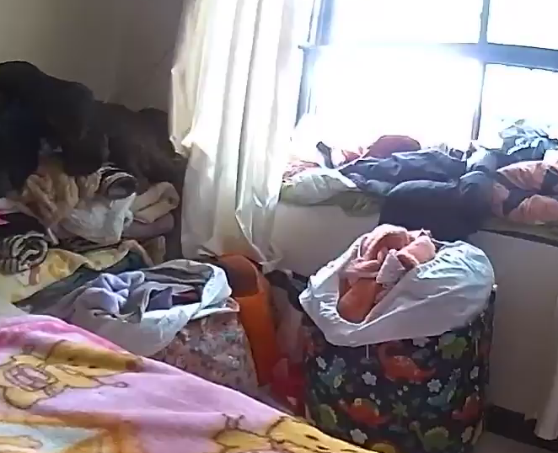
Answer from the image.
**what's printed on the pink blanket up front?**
yellow cartoon characters

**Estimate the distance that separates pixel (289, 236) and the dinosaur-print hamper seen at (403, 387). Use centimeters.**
87

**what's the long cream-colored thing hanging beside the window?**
It's a curtain.

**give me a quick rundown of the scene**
It's a cluttered room with piles of clothes and fabric along the wall and on the windowsill. Two fabric containers with white plastic liners hold more clothes, and a pink printed blanket is in the foreground. Bright light comes in through the window.

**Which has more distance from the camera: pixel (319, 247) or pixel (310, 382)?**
pixel (319, 247)

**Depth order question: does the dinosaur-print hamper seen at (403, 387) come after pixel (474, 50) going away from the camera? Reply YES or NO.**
NO.

